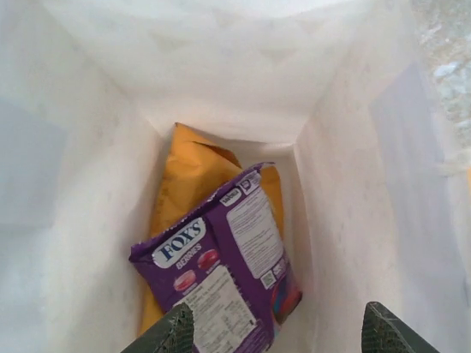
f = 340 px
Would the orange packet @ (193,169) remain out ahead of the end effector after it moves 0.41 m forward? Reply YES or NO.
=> NO
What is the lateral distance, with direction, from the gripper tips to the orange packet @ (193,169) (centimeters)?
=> left 6.2
